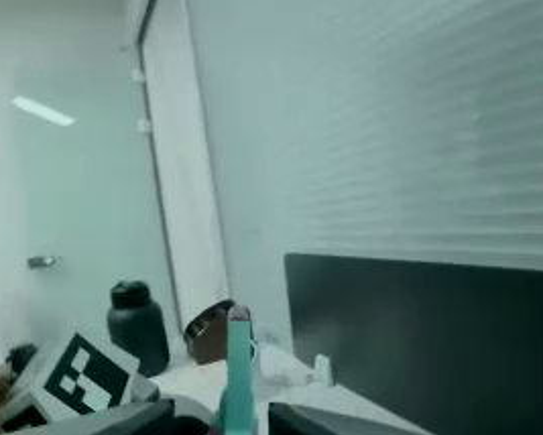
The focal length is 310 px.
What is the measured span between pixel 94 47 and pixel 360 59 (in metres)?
1.941

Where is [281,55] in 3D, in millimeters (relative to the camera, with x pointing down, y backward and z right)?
(-341, -626, 29)

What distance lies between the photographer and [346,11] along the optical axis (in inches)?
18.69

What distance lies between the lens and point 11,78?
4.707 feet

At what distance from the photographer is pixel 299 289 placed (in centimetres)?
59.5

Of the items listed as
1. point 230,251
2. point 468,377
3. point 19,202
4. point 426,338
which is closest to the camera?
point 468,377

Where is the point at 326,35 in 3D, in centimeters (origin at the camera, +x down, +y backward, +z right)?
(-32.3, -52.1, 10.5)

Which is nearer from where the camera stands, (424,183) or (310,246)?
(424,183)

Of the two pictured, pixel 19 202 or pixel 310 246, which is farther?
pixel 19 202

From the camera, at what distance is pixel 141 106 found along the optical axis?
1780 millimetres

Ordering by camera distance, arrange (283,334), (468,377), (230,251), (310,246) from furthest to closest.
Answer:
1. (230,251)
2. (283,334)
3. (310,246)
4. (468,377)

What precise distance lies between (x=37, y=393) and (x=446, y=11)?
553mm

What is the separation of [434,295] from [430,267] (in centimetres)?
3.6

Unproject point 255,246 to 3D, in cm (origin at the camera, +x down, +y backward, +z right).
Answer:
(7.7, -80.1, -4.1)

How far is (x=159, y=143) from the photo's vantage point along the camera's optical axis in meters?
1.710

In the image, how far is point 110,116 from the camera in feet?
5.578

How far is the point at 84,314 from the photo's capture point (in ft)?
5.158

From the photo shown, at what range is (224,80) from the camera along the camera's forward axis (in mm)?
838

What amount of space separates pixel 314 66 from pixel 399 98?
19.6cm

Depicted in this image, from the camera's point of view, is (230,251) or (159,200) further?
(159,200)

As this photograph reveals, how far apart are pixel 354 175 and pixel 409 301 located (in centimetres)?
22.2

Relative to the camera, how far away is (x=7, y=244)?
1391mm

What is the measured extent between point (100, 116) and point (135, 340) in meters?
1.602
